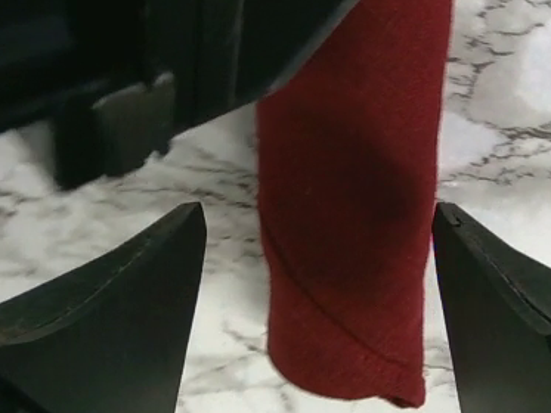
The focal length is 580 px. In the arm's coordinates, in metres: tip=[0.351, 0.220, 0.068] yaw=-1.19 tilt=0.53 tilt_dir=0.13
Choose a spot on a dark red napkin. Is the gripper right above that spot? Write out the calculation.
Dark red napkin: at (347, 134)
Where the gripper would land: (311, 192)
Error right in the image ~ 0.010 m
Error up in the image ~ 0.017 m
Image right, in the arm's axes = (cos(yaw), sin(yaw)) = (cos(-1.19), sin(-1.19)) = (0.372, -0.928)
Image up, in the arm's axes = (-sin(yaw), cos(yaw)) = (0.928, 0.372)
Move = error right * image right + error up * image up = 0.010 * (0.372, -0.928) + 0.017 * (0.928, 0.372) = (0.019, -0.003) m
Target = tip + move = (0.351, 0.220) + (0.019, -0.003) = (0.370, 0.217) m
Distance to move = sqrt(0.019**2 + (-0.003)**2) = 0.019 m
Lined up (within 0.02 m)? 0.019 < 0.02, so yes
